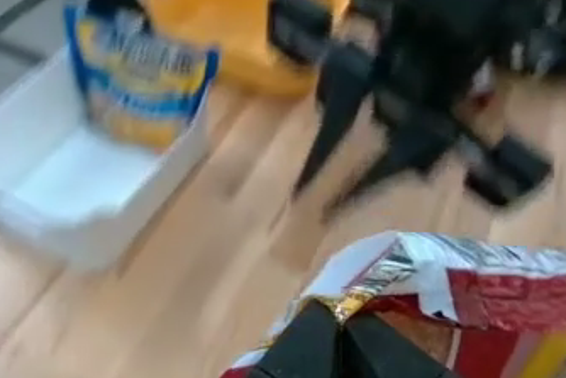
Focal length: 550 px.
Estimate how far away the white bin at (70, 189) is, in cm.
44.3
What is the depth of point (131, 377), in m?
0.394
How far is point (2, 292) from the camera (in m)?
0.429
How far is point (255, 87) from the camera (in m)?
0.590
